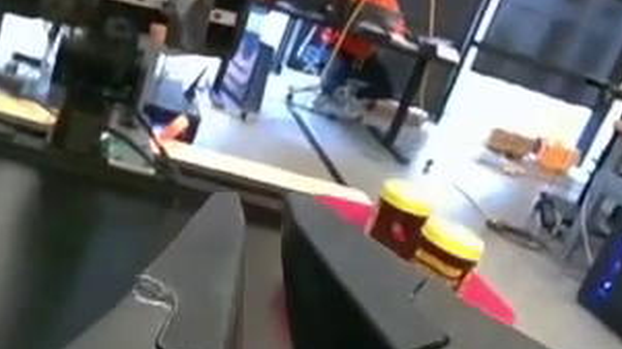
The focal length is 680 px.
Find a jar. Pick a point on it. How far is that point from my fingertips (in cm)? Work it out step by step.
Where the fingertips would meet: pixel (278, 228), depth ~ 10.9 cm
Jar: pixel (451, 250), depth ~ 53.2 cm
Ahead = object depth - fingertip depth = 53.2 - 10.9 = 42.3 cm
Right of the fingertips ~ 17.8 cm
Down from the fingertips ~ 9.1 cm
Straight-line distance = sqrt(ahead**2 + right**2 + down**2) = sqrt(42.3**2 + 17.8**2 + 9.1**2) = 46.8 cm
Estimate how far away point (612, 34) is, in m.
5.204
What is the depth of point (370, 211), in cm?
68.0
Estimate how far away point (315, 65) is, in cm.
475.1
